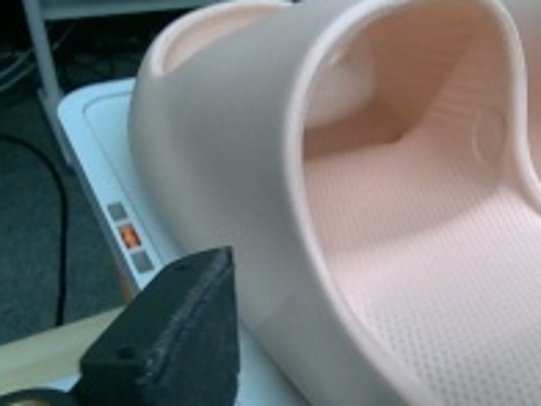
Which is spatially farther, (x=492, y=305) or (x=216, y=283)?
(x=492, y=305)

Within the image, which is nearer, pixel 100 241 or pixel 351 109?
pixel 351 109

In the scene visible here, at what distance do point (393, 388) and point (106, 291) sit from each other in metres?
1.288

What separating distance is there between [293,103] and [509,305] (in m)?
0.068

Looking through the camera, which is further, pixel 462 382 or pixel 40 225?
pixel 40 225

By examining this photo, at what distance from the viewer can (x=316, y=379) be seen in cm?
13.3

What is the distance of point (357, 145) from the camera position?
0.713 feet

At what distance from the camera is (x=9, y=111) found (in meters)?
1.890

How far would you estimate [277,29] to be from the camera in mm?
165

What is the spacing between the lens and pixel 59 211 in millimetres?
1550

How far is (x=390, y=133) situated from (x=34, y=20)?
68.35 inches

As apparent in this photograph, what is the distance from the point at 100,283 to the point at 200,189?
4.098 ft

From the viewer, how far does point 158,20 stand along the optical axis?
2.287m

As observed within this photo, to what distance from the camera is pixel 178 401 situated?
0.076 m

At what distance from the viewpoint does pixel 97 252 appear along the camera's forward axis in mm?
1436

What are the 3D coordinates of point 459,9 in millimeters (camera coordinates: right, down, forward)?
(53, -54, 164)

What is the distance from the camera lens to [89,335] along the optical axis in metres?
0.408

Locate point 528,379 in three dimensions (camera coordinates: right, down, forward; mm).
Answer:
(52, 36, 112)

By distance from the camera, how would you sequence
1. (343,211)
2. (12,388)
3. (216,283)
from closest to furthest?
(216,283)
(343,211)
(12,388)

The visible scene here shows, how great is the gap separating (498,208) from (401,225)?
2.9 centimetres

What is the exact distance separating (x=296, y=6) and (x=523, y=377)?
114 millimetres

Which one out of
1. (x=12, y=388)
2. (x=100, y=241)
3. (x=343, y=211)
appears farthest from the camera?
(x=100, y=241)

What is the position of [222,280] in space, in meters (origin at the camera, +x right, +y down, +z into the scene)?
(-0.007, 0.012, 0.094)
